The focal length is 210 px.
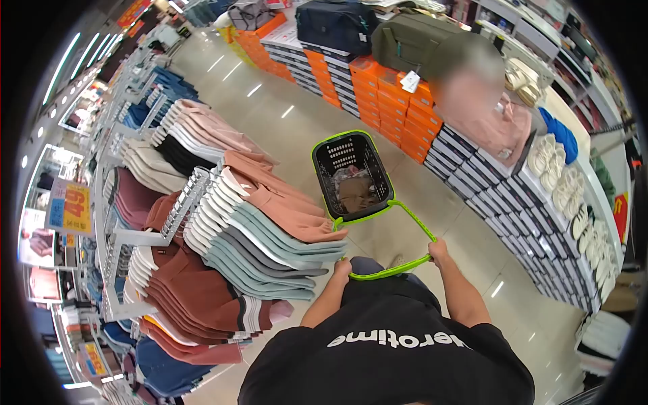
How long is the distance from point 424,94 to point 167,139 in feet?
3.914

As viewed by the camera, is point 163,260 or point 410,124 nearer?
point 163,260

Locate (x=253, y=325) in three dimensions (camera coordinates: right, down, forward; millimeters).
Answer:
(-234, 317, 507)

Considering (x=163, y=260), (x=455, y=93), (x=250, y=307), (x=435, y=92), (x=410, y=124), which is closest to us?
(x=163, y=260)

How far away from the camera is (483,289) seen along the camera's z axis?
3.964 ft

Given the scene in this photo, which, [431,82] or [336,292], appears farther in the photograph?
[431,82]

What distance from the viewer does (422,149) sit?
4.138 ft

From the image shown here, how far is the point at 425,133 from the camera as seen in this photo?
1051mm

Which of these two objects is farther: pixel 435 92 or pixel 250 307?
pixel 435 92

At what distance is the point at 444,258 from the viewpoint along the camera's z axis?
55.8cm

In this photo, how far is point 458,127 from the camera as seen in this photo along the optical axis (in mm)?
739

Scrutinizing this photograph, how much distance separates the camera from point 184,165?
686 mm

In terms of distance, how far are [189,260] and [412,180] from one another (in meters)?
1.536

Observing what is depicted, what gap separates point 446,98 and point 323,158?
2.775 ft

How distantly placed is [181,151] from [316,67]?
3.686 ft

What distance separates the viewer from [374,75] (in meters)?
0.934

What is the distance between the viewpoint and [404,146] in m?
1.435

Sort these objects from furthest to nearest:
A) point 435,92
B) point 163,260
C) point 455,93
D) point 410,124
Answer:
point 410,124
point 435,92
point 455,93
point 163,260

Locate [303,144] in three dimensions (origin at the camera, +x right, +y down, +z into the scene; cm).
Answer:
(-28.3, -66.8, 183.8)

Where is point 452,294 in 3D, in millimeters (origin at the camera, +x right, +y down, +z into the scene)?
(305, 203, 441)

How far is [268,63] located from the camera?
183.5 centimetres

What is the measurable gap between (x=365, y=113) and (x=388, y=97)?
17.99 inches

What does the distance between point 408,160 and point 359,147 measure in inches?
16.13
